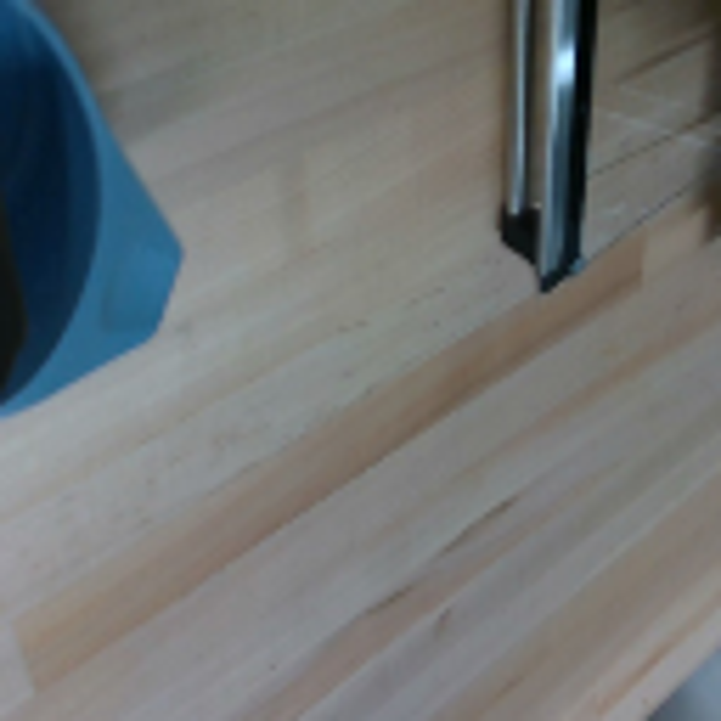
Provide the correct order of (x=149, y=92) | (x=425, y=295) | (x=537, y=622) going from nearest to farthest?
(x=149, y=92)
(x=425, y=295)
(x=537, y=622)

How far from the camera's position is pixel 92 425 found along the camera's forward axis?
29.4cm

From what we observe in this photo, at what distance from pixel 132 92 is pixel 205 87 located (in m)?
0.028

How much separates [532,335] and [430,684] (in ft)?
0.643

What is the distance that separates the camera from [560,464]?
47.7 centimetres

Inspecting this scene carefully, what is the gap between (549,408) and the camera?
1.479ft

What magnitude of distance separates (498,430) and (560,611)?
16.9 centimetres

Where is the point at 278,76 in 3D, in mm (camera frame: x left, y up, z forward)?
(34, 87, 287)

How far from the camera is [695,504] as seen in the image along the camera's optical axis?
597mm

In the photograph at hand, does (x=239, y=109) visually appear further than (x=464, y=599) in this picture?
No

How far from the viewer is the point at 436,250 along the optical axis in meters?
0.359

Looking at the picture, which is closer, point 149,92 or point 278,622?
point 149,92

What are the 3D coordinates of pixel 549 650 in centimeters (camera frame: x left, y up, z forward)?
(-14.7, -17.1, 54.7)

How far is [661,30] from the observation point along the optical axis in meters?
0.387

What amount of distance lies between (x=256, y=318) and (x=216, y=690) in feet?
0.532

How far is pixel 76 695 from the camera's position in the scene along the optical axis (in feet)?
1.090

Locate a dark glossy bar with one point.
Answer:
(549, 143)

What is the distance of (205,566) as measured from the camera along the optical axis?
0.347 m
